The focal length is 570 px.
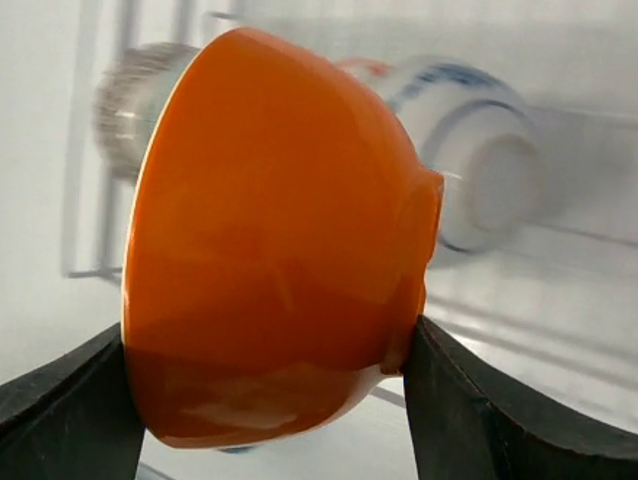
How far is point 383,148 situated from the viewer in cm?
12.9

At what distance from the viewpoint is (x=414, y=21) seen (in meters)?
0.409

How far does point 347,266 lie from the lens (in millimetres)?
118

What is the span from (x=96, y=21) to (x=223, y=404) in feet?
1.912

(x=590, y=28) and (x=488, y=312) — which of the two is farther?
(x=488, y=312)

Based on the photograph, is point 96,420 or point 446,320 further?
point 446,320

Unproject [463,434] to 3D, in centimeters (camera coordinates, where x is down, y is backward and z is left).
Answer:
(3.1, -9.1, -2.3)

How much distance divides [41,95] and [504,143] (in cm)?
57.7

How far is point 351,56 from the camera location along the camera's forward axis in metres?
0.437

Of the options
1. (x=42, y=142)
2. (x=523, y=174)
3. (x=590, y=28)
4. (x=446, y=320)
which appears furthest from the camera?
(x=42, y=142)

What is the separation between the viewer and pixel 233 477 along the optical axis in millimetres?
531

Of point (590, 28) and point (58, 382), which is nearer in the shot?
point (58, 382)

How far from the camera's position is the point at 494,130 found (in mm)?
269

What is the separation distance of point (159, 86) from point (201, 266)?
0.970ft

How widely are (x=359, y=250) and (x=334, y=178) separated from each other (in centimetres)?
1.6

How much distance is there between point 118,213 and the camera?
589 mm

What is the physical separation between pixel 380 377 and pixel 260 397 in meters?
0.031

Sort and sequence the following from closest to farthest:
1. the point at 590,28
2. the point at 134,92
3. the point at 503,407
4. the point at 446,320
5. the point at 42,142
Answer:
the point at 503,407 → the point at 590,28 → the point at 134,92 → the point at 446,320 → the point at 42,142

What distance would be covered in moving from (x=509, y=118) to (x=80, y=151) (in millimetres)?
498

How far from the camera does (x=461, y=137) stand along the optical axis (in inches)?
10.51

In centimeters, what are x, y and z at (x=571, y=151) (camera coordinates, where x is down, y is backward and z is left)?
(-5.5, -35.9, -15.6)

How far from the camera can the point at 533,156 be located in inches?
10.96

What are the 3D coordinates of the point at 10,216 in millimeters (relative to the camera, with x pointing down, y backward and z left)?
(-30, -712, 392)
